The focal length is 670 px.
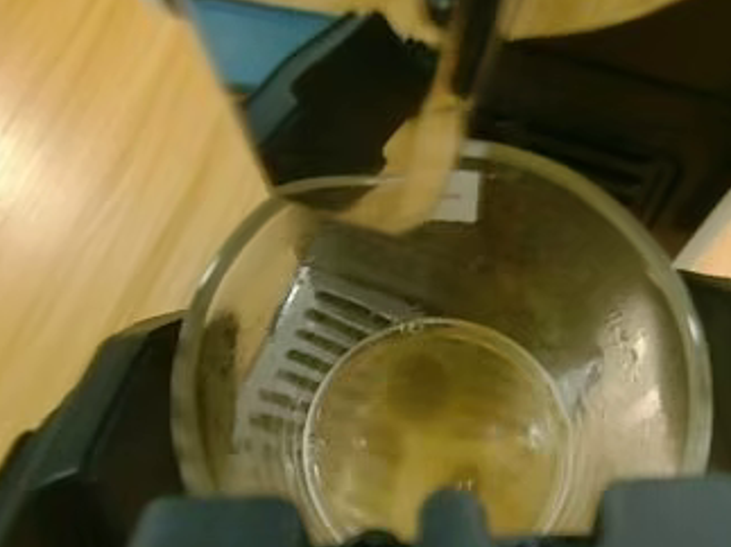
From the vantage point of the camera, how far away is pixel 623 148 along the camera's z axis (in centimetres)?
9.6

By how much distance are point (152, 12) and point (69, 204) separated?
0.266 ft

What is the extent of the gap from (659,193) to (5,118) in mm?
230

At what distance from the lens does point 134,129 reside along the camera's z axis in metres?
0.246

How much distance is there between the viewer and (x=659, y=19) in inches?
2.95

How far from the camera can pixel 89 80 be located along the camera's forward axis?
10.12 inches

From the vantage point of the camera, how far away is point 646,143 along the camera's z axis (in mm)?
94

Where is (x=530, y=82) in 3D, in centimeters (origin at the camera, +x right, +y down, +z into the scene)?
(2.2, -2.5, 9.2)

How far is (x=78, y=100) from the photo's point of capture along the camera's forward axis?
25.4cm

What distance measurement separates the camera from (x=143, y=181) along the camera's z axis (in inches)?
9.35

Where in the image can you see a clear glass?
[442, 369]

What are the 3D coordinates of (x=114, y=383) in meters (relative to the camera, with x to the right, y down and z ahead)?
(-0.034, 0.015, 0.096)

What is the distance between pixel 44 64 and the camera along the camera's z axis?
26.2 cm
